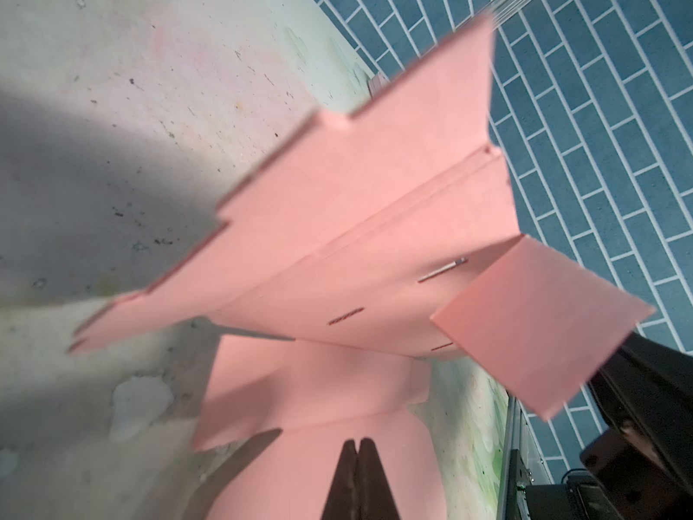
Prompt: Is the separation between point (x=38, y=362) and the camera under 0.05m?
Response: No

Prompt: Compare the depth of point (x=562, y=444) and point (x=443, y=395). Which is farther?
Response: Point (x=562, y=444)

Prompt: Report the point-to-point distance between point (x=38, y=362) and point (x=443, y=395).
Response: ~0.324m

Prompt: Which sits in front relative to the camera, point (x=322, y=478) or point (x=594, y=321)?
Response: Point (x=594, y=321)

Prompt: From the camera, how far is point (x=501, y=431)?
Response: ~0.452m

